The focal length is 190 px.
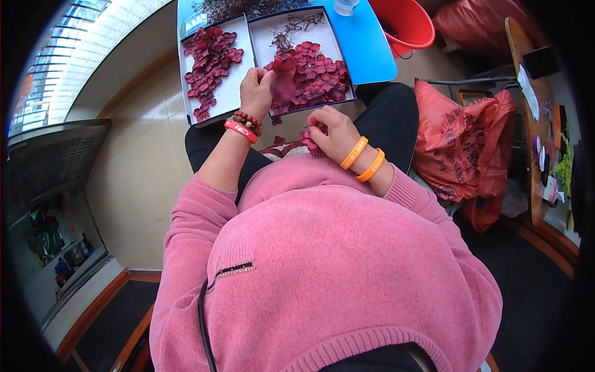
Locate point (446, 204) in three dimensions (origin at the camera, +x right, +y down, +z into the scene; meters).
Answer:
(0.735, 0.077, 0.709)

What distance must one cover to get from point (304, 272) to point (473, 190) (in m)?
0.817

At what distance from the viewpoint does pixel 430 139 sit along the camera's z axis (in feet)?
1.688

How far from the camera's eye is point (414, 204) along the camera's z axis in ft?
0.890

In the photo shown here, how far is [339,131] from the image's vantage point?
27.0cm

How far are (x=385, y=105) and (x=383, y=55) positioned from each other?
0.154 meters

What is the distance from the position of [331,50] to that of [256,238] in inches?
18.82

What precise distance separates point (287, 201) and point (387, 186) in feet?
0.561

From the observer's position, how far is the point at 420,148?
54.0cm

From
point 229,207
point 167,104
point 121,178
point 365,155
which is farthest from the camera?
point 121,178

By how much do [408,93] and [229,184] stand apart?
0.502 metres

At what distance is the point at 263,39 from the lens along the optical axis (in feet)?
1.267

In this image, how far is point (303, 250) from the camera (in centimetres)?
16.1

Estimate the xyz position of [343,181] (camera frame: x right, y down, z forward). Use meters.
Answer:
(0.076, -0.011, 0.300)

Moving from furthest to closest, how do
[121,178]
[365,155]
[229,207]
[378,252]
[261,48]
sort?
[121,178] > [261,48] > [229,207] > [365,155] > [378,252]

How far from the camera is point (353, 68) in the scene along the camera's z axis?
0.376 m

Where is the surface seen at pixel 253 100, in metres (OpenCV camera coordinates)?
(-0.072, -0.150, 0.292)

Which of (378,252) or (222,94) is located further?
(222,94)

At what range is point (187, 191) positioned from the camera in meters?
0.265

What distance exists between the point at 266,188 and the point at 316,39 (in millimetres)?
407

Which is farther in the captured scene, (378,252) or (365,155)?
(365,155)

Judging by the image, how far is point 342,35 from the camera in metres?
0.347
